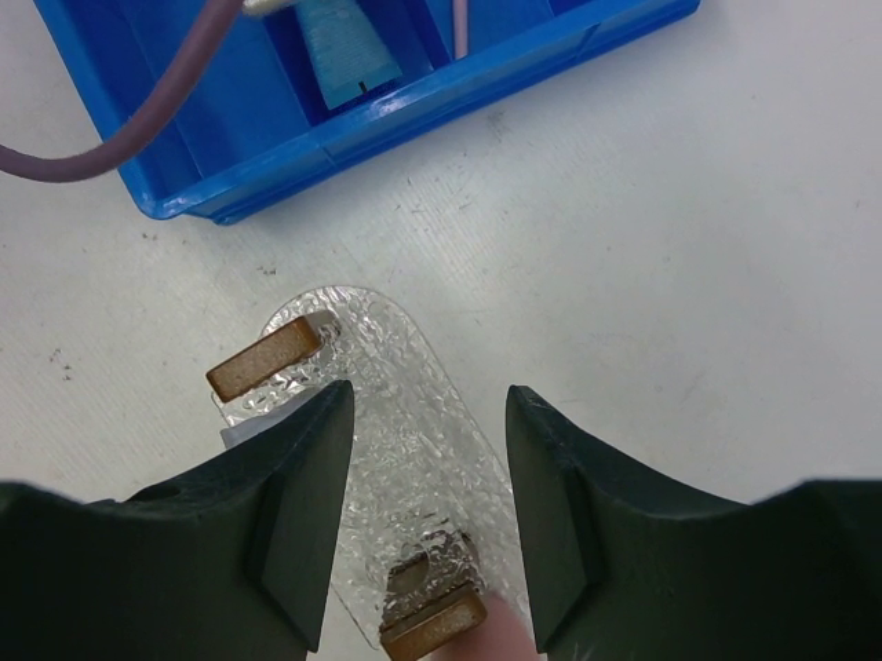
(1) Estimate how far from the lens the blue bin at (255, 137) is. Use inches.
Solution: 13.4
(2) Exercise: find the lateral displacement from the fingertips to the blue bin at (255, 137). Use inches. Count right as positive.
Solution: -4.4
